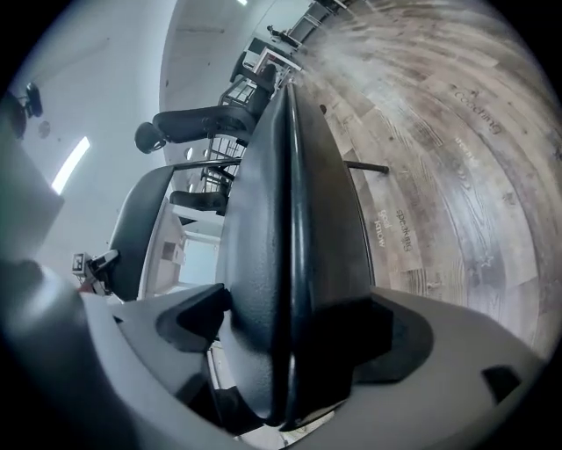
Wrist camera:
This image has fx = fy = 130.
Prompt: Work out how far point 349,116 is from the camera's viewpoint.
Response: 53.4 cm

Prompt: Point 351,127 is how far from the camera?
Response: 51.7 cm

Prompt: Compute the depth of point 390,164 in camera coordinates.
Response: 35.0 cm

Prompt: Is point 341,130 in excess of 37 cm from the lens? Yes or no?
Response: Yes

Prompt: How much distance lies between point 396,172 and point 390,164, point to point?
Response: 3.9 cm

Prompt: What's the length of the vector from point 351,127 to point 174,122?
Response: 94.9 cm

Prompt: In three-dimensional space, how far apart are point 349,116 and point 385,178?
Response: 43.6 cm

Prompt: Checking: how far is point 396,172 from my camera right now?
Response: 33.1 cm

